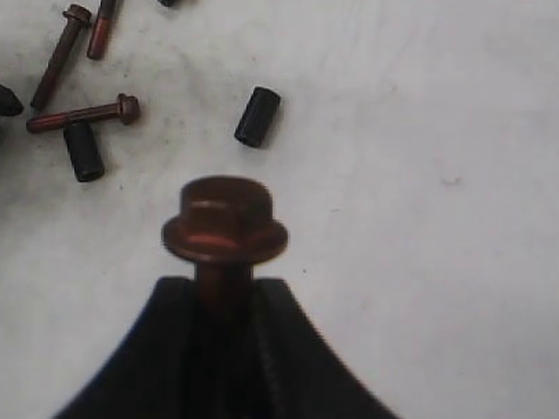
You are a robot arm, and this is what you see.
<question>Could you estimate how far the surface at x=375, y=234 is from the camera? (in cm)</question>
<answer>39.2 centimetres</answer>
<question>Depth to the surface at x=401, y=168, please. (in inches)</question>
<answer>15.7 inches</answer>
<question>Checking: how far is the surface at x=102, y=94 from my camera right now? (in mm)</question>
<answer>427 millimetres</answer>
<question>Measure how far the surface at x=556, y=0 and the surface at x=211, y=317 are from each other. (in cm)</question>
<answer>37.9 centimetres</answer>
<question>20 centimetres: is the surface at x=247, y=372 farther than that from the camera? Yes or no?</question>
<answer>no</answer>
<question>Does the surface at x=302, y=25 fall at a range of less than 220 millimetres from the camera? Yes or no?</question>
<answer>no</answer>
